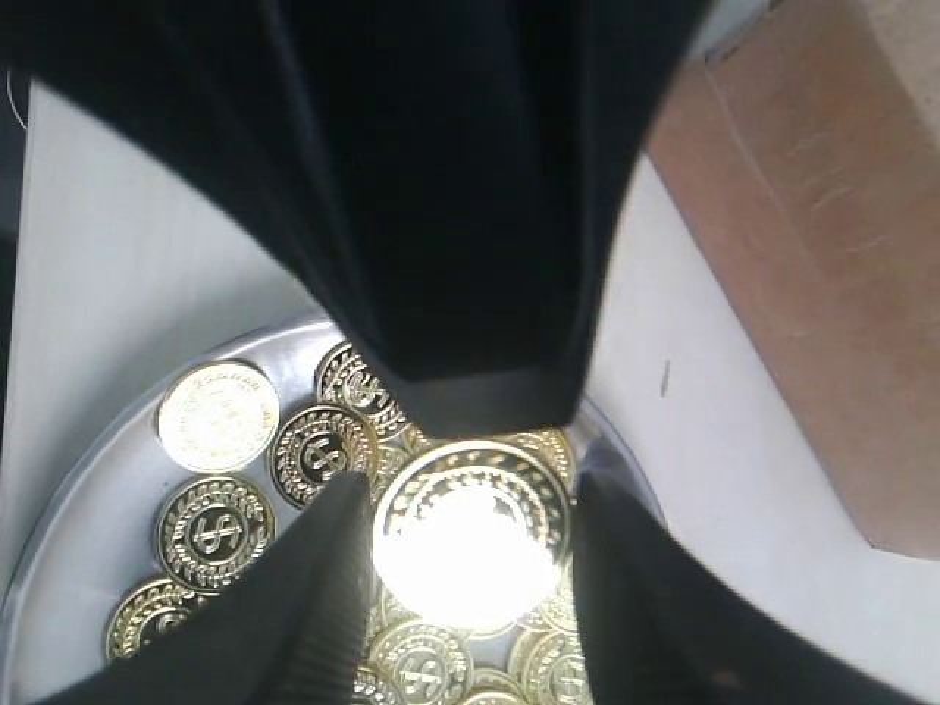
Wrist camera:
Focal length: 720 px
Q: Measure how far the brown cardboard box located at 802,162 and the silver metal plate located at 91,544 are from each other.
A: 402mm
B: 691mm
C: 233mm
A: C
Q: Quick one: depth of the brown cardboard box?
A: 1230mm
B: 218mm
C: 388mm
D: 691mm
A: B
